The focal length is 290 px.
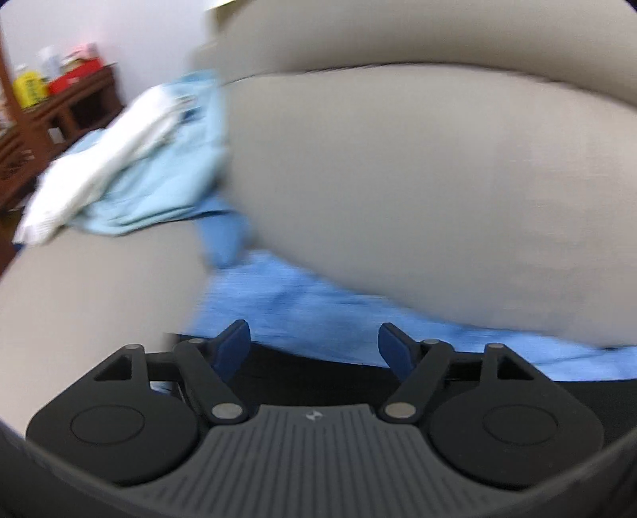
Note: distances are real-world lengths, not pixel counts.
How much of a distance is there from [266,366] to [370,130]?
0.686 feet

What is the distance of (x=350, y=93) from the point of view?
0.736ft

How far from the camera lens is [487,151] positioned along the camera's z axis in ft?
0.603

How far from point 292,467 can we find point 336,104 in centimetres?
25.6

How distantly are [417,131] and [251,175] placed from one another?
18.0 cm

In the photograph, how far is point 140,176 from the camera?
0.273 meters

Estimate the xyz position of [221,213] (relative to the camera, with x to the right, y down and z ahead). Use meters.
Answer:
(-0.101, -0.044, 0.305)

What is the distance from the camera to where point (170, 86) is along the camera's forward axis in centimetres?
31.3

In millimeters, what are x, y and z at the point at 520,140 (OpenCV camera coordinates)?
(150, -83, 167)

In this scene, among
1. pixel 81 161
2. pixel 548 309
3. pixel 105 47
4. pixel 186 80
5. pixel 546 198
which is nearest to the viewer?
pixel 546 198

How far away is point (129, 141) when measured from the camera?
0.879 ft

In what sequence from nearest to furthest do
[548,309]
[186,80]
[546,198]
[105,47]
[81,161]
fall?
[546,198], [548,309], [81,161], [186,80], [105,47]

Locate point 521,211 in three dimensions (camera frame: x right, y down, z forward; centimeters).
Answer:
(15.8, -3.3, 18.6)

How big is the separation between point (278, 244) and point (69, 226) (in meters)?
0.243

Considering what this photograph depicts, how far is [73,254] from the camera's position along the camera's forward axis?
0.229 meters

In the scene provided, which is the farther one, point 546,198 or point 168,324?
point 168,324

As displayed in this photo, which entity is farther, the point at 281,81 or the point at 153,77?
the point at 153,77

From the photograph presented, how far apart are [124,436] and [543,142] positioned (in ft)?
0.868

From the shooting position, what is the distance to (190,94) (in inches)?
12.76

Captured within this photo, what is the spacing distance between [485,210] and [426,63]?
0.127 m

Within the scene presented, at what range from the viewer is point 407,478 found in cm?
3.7

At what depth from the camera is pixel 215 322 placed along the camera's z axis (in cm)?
25.4
